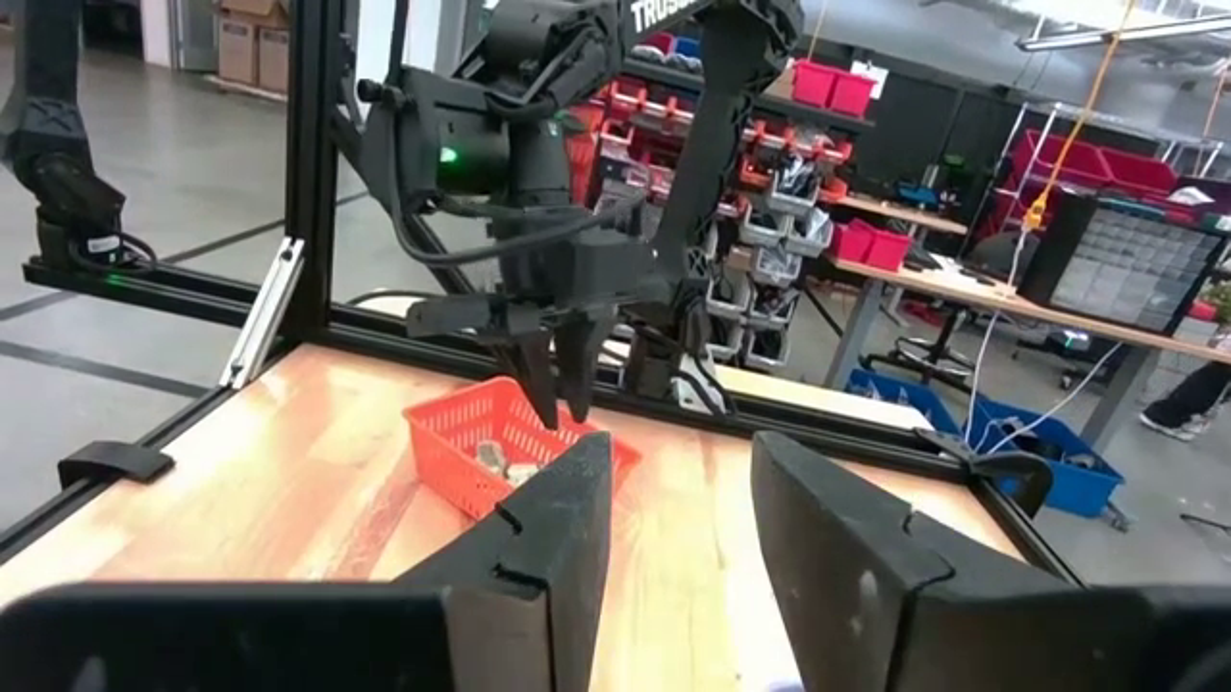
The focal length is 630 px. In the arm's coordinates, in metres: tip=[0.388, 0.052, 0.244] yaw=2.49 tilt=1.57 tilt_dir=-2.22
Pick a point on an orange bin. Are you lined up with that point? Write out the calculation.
Orange bin: at (485, 412)
Going straight down, the gripper lands: below the image
Offset right in the image ≈ -0.084 m
Offset up in the image ≈ 0.375 m
Image right, in the arm's axes = (cos(yaw), sin(yaw)) = (cos(2.49), sin(2.49)) = (-0.795, 0.606)
Image up, in the arm's axes = (-sin(yaw), cos(yaw)) = (-0.606, -0.795)
Move = offset right × image right + offset up × image up = -0.084 × (-0.795, 0.606) + 0.375 × (-0.606, -0.795) = (-0.160, -0.349) m
Target = tip + move = (0.388, 0.052) + (-0.160, -0.349) = (0.228, -0.297) m
Length of the move = √((-0.160)² + (-0.349)²) = 0.384 m
Lined up (within 0.02 m)? 0.384 ≥ 0.02, so no
